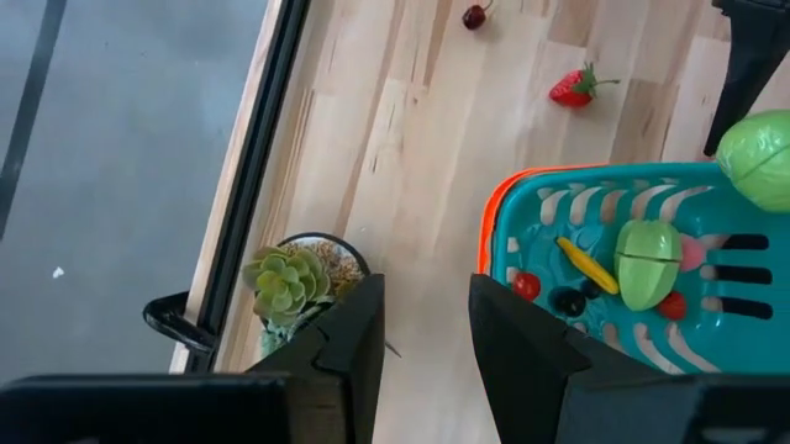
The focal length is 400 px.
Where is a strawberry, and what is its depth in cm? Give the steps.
Position in the image: (572, 93)
Opposite edges: (572, 72), (591, 99)
Size in pixels = sqrt((591 - 572)^2 + (99 - 72)^2) = 33 px
True size ≈ 2.9 cm
Distance = focal length * true size / size in pixels = 400 * 2.9 / 33 = 35.2 cm
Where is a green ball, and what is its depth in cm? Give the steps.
Position in the image: (753, 158)
Opposite edges: (753, 115), (753, 202)
Size in pixels = 202 - 115 = 87 px
True size ≈ 4.2 cm
Distance = focal length * true size / size in pixels = 400 * 4.2 / 87 = 19.3 cm
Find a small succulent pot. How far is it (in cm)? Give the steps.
Position in the image: (300, 275)
Opposite edges: (253, 311), (346, 242)
Size in pixels = sqrt((346 - 253)^2 + (311 - 242)^2) = 116 px
True size ≈ 9.4 cm
Distance = focal length * true size / size in pixels = 400 * 9.4 / 116 = 32.4 cm
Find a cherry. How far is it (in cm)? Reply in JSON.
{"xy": [473, 19], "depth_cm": 37.2}
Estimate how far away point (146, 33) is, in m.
1.348
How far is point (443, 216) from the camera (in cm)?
38.2
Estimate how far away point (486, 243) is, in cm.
29.4
